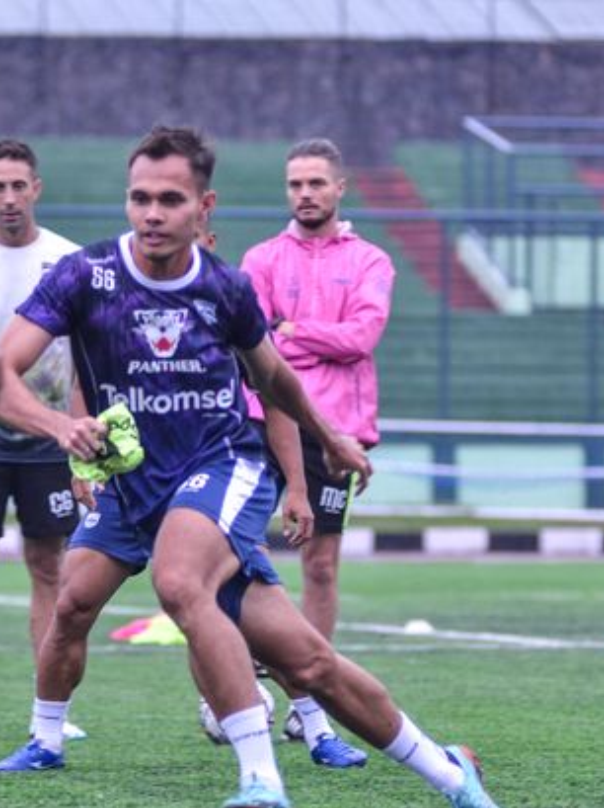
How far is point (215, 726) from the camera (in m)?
19.594
